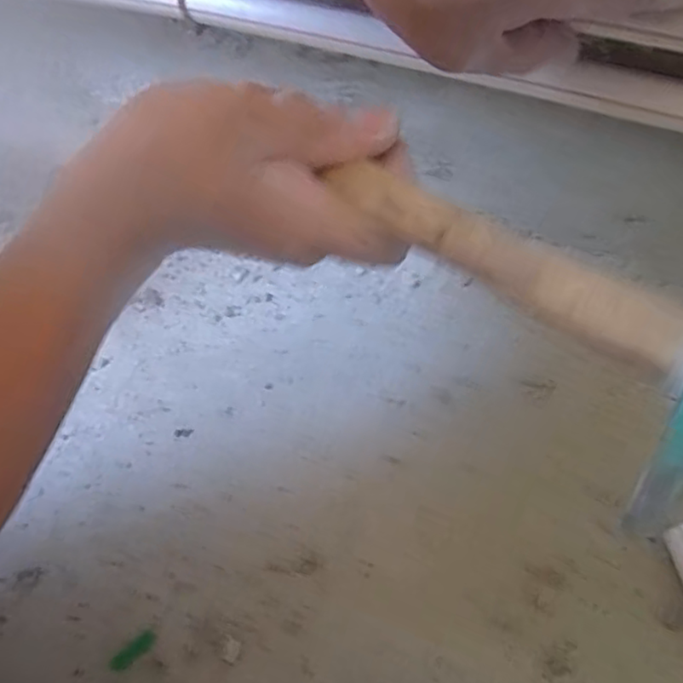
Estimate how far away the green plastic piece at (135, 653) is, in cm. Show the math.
Opposite edges: (110, 669), (155, 633)
Physical size: about 3.3 cm
Size in the image = sqrt((155 - 110)^2 + (669 - 633)^2) = 58 px
Focal length: about 610 px
Depth = focal length * physical size / size in the image = 610 * 3.3 / 58 = 34.7 cm
